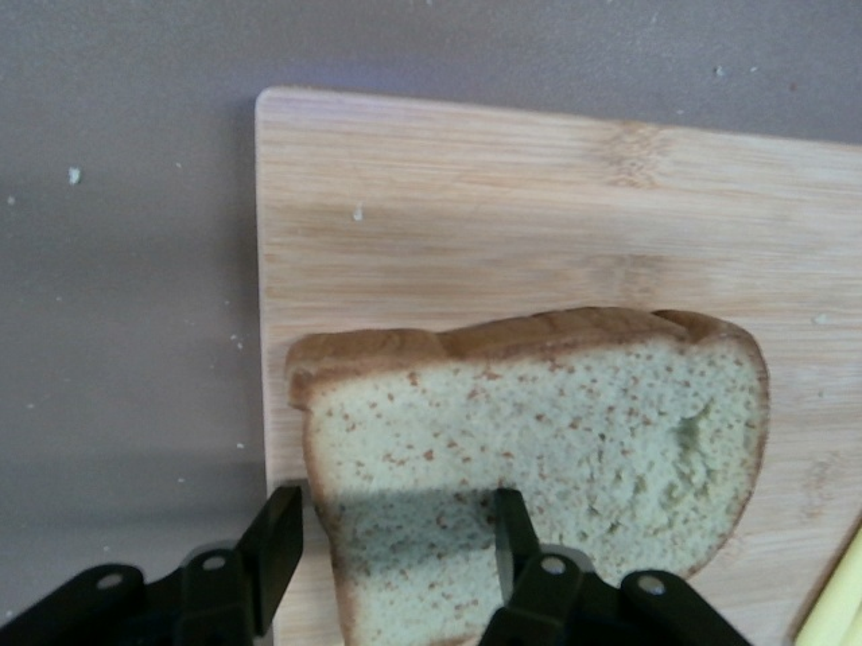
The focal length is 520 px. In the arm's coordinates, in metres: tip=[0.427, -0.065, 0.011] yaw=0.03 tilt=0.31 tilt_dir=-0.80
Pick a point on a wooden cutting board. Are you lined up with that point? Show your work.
Wooden cutting board: at (423, 214)
Where the gripper would land: (400, 514)
Error right in the image ≈ 0.010 m
Error up in the image ≈ 0.092 m
Image right, in the arm's axes = (cos(yaw), sin(yaw)) = (cos(0.03), sin(0.03)) = (1.000, 0.030)
Image up, in the arm's axes = (-sin(yaw), cos(yaw)) = (-0.030, 1.000)
Move = error right × image right + error up × image up = 0.010 × (1.000, 0.030) + 0.092 × (-0.030, 1.000) = (0.007, 0.092) m
Target = tip + move = (0.427, -0.065) + (0.007, 0.092) = (0.434, 0.027) m
Distance to move = √(0.007² + 0.092²) = 0.092 m
Lined up (within 0.02 m)? 0.092 ≥ 0.02, so no
